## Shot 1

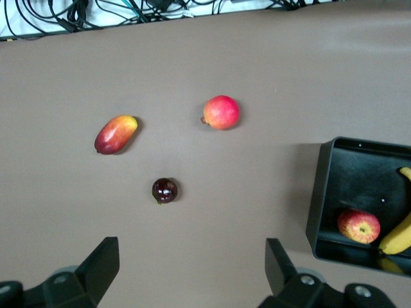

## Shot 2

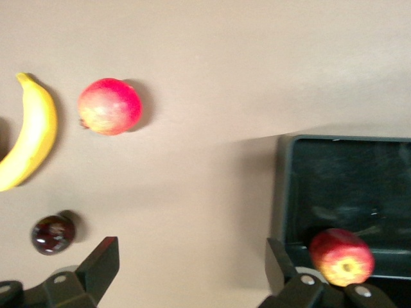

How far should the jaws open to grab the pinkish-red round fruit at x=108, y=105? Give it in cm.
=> roughly 7.8 cm
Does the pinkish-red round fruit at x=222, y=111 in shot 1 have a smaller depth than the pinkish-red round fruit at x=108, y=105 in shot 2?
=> no
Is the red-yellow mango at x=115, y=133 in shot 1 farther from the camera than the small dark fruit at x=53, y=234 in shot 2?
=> yes
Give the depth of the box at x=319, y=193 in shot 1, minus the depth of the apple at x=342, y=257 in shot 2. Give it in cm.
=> 19.0 cm
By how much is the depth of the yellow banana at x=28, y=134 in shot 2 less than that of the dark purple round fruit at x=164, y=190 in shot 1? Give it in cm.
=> 21.6 cm
